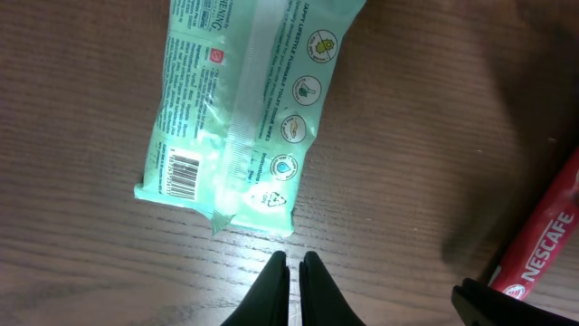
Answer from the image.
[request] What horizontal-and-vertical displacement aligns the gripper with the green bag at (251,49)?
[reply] Left 16 millimetres, then up 61 millimetres
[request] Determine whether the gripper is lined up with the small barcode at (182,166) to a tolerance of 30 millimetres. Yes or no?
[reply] No
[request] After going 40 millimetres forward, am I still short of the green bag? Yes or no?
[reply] Yes
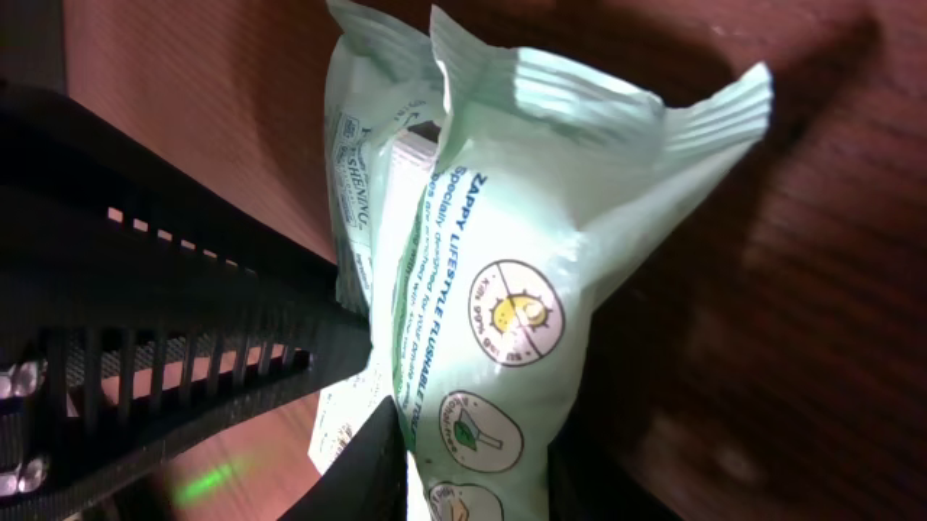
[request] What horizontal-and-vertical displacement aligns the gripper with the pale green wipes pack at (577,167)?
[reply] Right 18 millimetres, then up 54 millimetres
